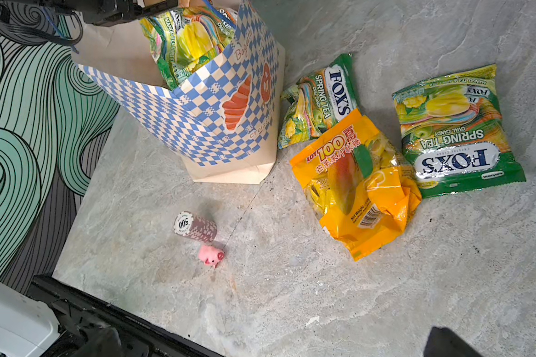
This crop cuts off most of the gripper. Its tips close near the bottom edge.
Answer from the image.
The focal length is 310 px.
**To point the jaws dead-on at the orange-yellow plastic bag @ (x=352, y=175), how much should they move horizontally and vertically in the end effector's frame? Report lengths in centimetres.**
right: 11.2 cm, down: 10.8 cm

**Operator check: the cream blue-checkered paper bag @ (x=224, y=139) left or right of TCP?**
left

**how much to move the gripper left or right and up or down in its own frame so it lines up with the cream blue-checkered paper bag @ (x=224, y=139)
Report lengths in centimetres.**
left: 6.2 cm, down: 7.5 cm

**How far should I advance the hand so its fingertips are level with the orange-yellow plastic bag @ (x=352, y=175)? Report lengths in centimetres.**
roughly 30.4 cm

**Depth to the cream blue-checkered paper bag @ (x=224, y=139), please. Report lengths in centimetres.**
roughly 43.7 cm

